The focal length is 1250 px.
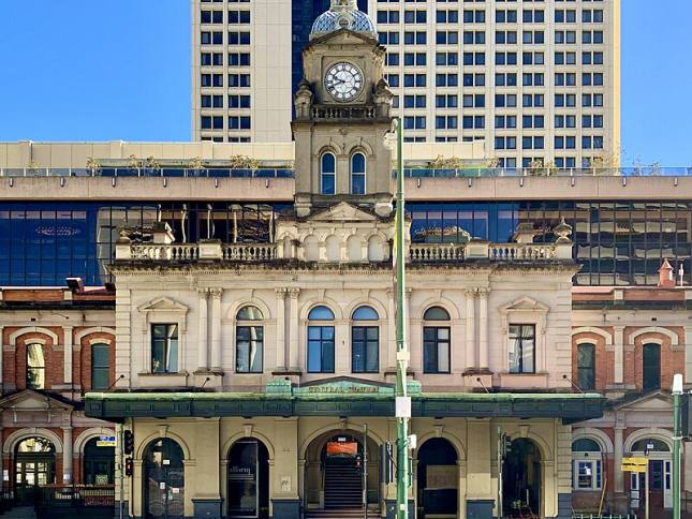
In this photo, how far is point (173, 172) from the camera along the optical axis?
261 feet

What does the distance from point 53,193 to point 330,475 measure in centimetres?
3001

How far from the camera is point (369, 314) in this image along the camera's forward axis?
56031mm

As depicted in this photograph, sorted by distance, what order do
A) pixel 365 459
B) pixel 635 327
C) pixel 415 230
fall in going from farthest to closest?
1. pixel 415 230
2. pixel 635 327
3. pixel 365 459

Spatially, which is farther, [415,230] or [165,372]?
[415,230]

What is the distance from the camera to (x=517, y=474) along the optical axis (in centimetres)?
5759

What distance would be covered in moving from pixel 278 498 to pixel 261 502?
1565mm

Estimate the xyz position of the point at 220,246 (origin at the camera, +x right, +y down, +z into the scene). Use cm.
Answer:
(-561, -60, 5578)

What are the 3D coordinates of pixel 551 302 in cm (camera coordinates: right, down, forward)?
(927, 195, 5616)

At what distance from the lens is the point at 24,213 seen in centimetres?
7844

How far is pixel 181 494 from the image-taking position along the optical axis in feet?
182

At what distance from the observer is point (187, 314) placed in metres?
56.0

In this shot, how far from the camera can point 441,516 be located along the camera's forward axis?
5609 cm

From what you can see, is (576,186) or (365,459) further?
(576,186)

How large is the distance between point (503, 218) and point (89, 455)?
30594 millimetres

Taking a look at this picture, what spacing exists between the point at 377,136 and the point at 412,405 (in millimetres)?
13201

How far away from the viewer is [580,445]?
62.4 meters

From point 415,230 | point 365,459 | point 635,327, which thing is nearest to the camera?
point 365,459

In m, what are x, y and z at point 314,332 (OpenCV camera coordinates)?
(-1.39, 3.29, 55.97)

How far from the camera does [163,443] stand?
55.7m

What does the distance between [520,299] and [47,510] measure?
78.9 ft

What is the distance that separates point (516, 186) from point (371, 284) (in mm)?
25584

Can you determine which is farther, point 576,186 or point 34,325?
point 576,186
